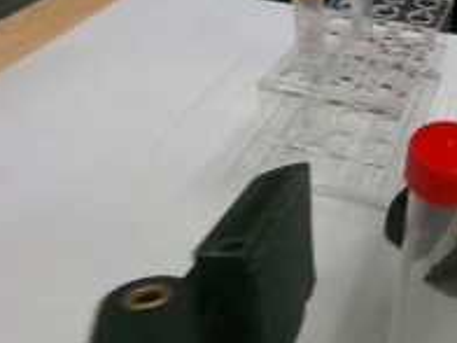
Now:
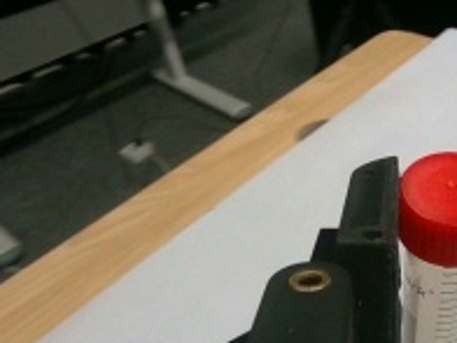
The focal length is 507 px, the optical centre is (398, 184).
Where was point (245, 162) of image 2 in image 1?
out of view
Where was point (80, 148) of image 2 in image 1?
out of view
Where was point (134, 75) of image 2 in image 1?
out of view
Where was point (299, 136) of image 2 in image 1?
out of view
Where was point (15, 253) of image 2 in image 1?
out of view
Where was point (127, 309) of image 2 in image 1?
out of view
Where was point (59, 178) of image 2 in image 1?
out of view
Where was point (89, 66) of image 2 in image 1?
out of view
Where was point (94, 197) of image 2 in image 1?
out of view
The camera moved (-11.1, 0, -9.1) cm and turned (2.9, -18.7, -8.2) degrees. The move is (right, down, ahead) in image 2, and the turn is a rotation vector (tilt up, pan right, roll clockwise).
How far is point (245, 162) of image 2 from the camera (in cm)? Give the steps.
In image 1: out of view, so can't triangulate
Depth ≈ 49.5 cm
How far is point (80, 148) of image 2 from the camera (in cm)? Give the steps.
In image 1: out of view, so can't triangulate
Depth ≈ 153.5 cm
